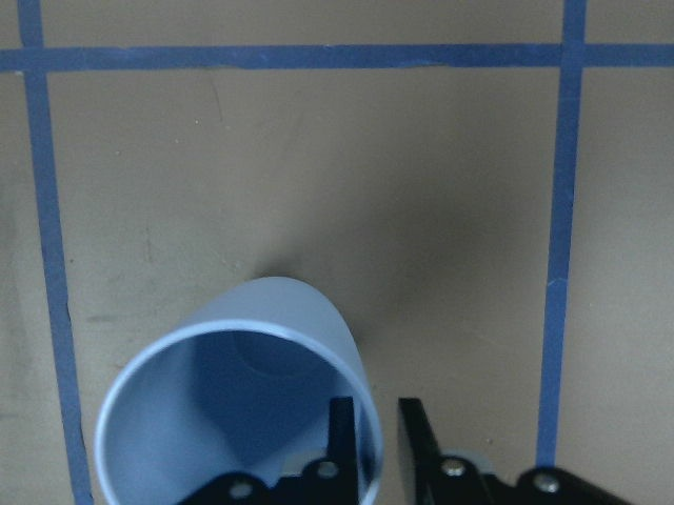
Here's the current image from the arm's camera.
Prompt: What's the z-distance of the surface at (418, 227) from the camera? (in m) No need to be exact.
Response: Approx. 0.23m

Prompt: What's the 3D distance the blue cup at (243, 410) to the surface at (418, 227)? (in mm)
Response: Approx. 112mm

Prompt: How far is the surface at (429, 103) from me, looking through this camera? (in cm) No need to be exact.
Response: Approx. 22cm

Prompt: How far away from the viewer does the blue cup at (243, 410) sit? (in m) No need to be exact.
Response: Approx. 0.21m

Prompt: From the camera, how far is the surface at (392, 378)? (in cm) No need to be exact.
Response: Approx. 24cm

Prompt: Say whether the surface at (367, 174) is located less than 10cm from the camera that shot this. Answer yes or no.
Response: No

